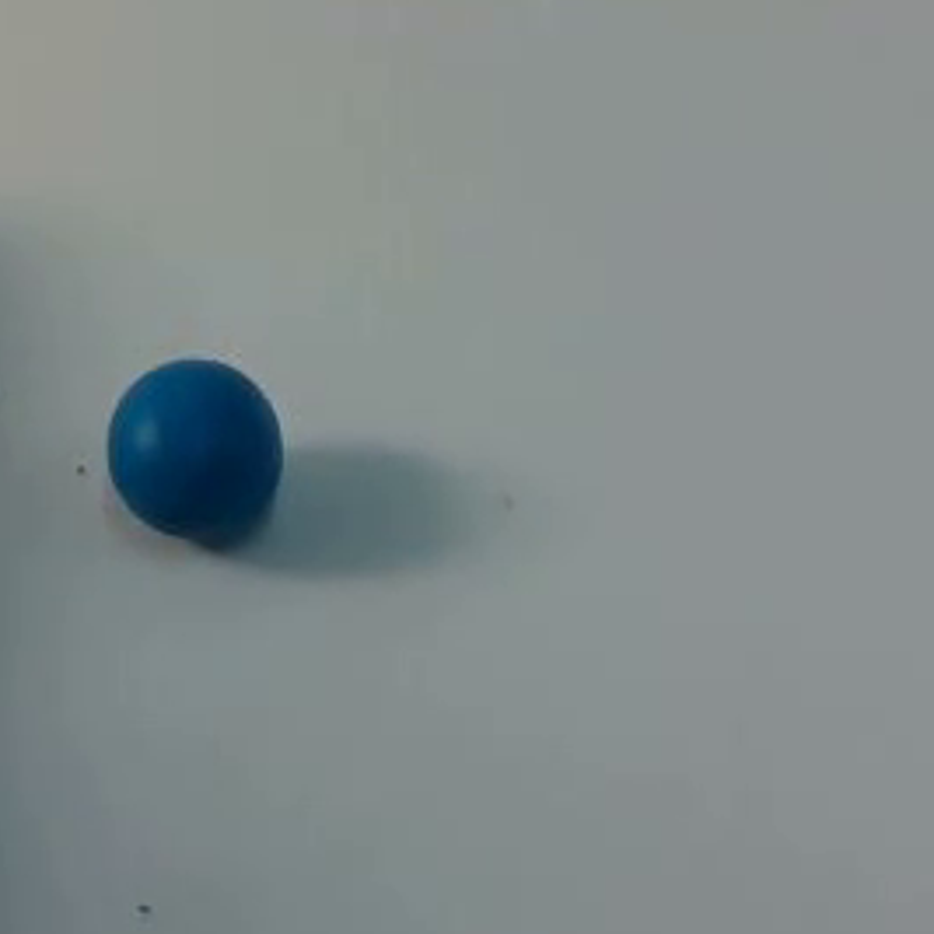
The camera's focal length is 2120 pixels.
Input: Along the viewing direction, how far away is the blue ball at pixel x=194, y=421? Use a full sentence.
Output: The picture puts the blue ball at pixel x=194, y=421 at a depth of 490 millimeters.
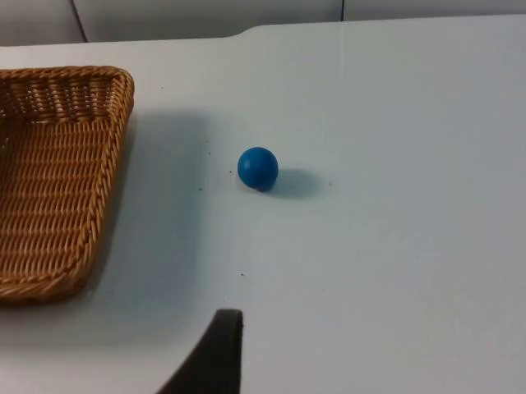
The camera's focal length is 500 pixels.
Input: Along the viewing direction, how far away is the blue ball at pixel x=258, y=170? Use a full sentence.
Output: The picture puts the blue ball at pixel x=258, y=170 at a depth of 489 millimeters.
